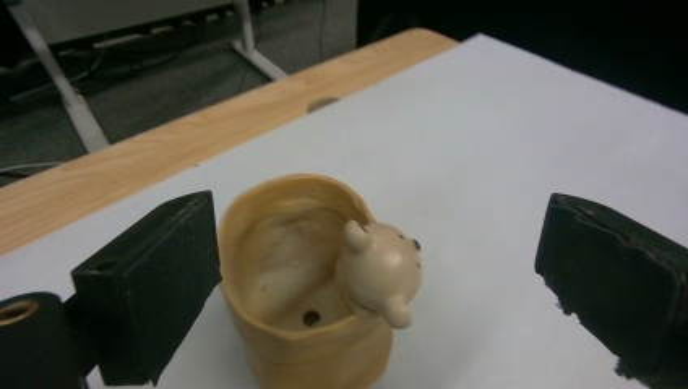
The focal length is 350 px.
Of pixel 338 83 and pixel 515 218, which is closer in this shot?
pixel 515 218

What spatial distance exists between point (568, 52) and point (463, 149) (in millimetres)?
601

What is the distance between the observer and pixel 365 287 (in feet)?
0.354

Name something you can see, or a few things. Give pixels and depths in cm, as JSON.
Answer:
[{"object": "tan pen holder", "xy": [304, 299], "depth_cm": 18.6}]

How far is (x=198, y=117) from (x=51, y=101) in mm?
1543

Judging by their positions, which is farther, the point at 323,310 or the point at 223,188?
the point at 223,188

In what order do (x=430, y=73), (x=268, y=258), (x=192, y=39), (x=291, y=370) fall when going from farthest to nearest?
1. (x=192, y=39)
2. (x=430, y=73)
3. (x=268, y=258)
4. (x=291, y=370)

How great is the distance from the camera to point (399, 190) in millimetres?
267

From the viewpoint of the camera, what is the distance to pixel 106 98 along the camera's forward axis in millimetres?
1455

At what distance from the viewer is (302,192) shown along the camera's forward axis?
0.167 meters

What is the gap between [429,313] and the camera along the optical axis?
0.662ft

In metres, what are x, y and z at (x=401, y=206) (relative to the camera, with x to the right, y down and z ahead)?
(0.042, 0.008, 0.256)

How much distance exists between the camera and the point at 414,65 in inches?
15.77

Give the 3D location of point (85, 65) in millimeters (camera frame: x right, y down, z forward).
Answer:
(-1155, -578, 1558)

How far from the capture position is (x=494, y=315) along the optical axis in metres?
0.203

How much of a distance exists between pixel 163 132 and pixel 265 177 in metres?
0.139

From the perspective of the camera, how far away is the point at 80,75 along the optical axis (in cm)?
150.4

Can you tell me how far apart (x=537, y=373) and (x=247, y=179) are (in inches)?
8.72
